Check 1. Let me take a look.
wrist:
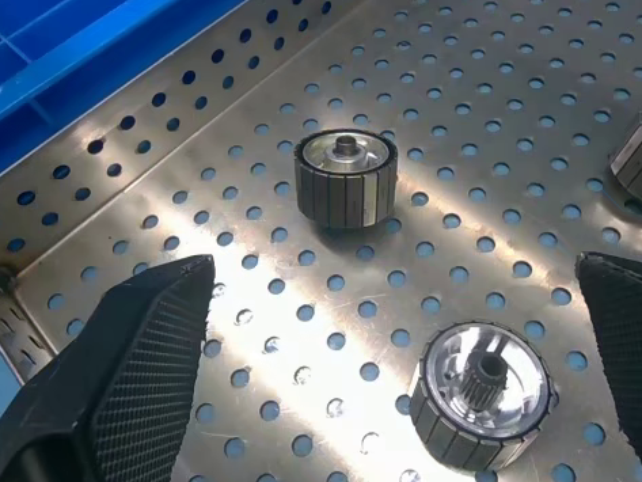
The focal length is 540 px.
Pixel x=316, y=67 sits 258 millimeters from the camera.
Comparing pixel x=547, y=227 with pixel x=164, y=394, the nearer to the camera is pixel x=164, y=394.
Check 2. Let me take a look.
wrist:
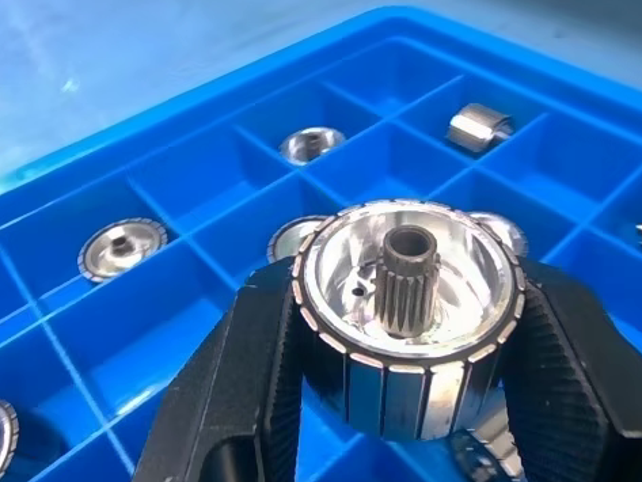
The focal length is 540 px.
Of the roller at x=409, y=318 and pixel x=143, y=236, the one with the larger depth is pixel x=143, y=236.
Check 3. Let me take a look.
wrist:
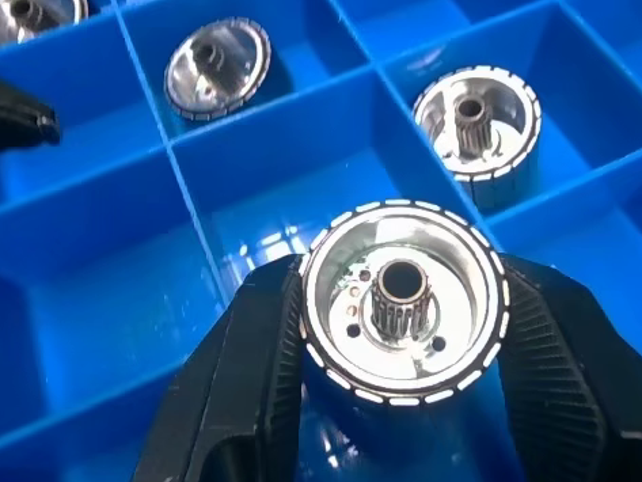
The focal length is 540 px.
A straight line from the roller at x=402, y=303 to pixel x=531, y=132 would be 79 millimeters long.
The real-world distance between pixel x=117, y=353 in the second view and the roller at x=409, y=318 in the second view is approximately 153 millimeters.
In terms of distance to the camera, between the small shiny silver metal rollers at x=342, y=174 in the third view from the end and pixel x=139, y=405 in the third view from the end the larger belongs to the small shiny silver metal rollers at x=342, y=174 in the third view from the end.
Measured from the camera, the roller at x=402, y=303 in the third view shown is 84 millimeters away.
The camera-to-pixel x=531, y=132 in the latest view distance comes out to 139 millimeters.
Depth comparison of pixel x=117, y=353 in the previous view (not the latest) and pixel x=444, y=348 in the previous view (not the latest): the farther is pixel x=117, y=353 in the previous view (not the latest).
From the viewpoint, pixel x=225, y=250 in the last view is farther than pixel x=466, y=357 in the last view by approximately 68 millimeters.
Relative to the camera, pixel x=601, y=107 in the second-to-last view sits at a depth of 214 millimeters.
